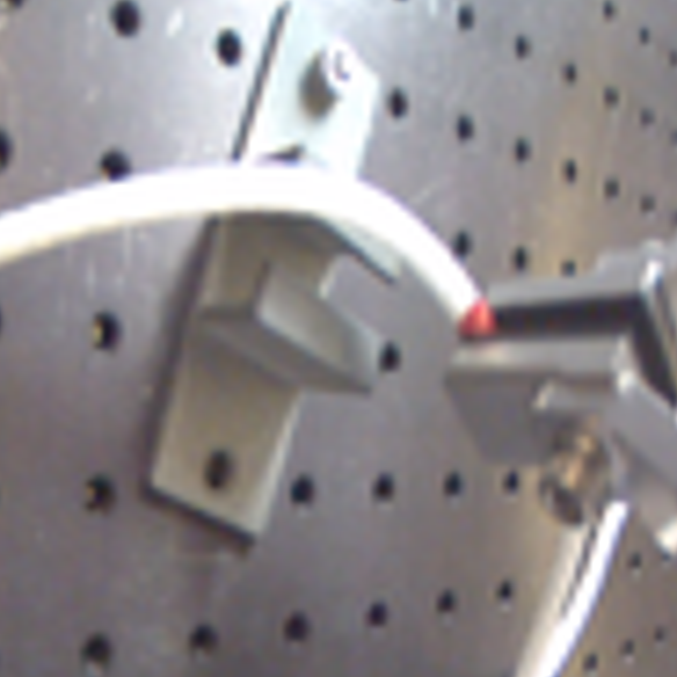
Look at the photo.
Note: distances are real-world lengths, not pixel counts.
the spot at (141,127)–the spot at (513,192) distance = 4.6 inches
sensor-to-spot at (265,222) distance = 6.4 inches
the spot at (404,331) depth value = 7.7 inches
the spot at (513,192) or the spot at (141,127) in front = the spot at (141,127)
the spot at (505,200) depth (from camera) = 8.7 inches
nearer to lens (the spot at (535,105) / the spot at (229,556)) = the spot at (229,556)
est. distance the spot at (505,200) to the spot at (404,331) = 2.0 inches
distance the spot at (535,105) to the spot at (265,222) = 4.3 inches
